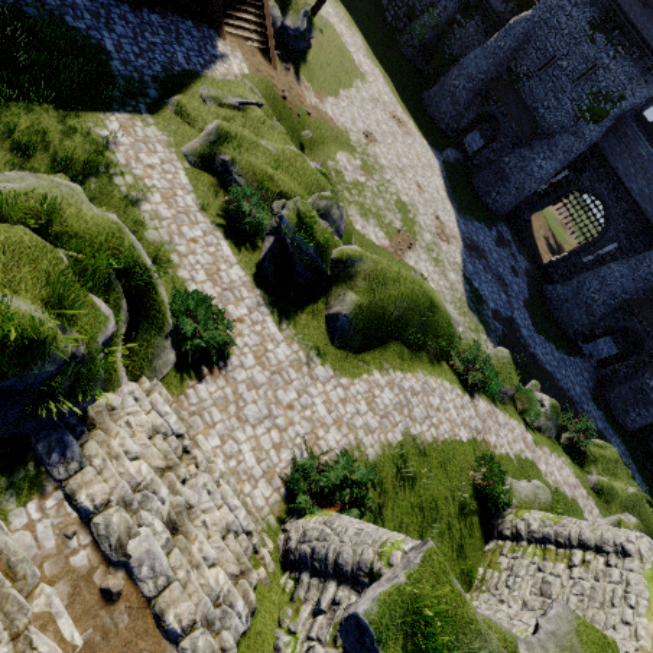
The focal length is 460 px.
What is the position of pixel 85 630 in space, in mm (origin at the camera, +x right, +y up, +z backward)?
(-3257, -4084, -6857)

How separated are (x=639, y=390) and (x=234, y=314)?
1328 inches

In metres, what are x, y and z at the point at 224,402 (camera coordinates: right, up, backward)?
(-2.49, -1.80, -11.69)

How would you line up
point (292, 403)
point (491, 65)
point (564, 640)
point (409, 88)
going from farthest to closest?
point (409, 88) → point (491, 65) → point (292, 403) → point (564, 640)

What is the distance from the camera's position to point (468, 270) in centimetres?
2905

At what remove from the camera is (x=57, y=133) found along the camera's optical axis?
1255 centimetres

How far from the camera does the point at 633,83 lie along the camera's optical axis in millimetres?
29066

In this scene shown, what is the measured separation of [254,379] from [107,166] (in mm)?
7334

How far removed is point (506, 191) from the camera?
3580cm

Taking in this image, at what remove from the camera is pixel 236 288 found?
13668 millimetres

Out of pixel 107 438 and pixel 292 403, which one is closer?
pixel 107 438

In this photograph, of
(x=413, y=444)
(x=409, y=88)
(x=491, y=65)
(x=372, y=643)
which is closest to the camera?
(x=372, y=643)

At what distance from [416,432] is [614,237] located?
99.2 feet

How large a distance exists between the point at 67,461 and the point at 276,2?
77.2ft

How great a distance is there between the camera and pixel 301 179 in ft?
58.4

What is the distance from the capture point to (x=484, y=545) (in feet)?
51.1

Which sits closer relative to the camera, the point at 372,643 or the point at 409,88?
the point at 372,643

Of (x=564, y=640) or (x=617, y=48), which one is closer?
(x=564, y=640)

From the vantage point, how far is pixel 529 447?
20908 millimetres

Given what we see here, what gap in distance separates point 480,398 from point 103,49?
19.2 meters

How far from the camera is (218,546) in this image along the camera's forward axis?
30.3 ft

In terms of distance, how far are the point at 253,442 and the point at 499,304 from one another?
23.2 m

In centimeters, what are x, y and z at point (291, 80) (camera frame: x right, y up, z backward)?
(-186, 1303, -2324)
